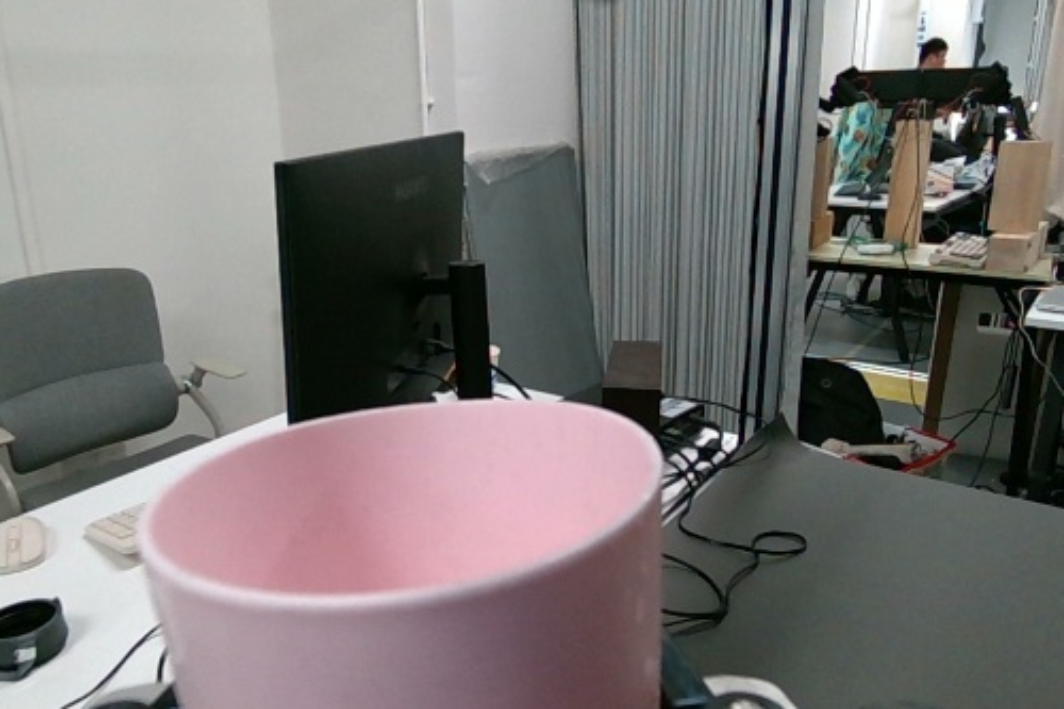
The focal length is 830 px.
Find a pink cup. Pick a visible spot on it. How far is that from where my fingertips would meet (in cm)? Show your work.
Where the fingertips would meet: pixel (455, 661), depth ~ 16.4 cm
Pink cup: pixel (407, 597), depth ~ 8.4 cm
Ahead = object depth - fingertip depth = 8.4 - 16.4 = -8.0 cm
Right of the fingertips ~ 0.0 cm
Down from the fingertips ~ -3.7 cm
Distance = sqrt(ahead**2 + right**2 + down**2) = sqrt((-8.0)**2 + 0.0**2 + (-3.7)**2) = 8.8 cm
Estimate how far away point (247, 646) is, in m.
0.088
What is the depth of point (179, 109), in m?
2.325
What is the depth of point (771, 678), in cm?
73.5
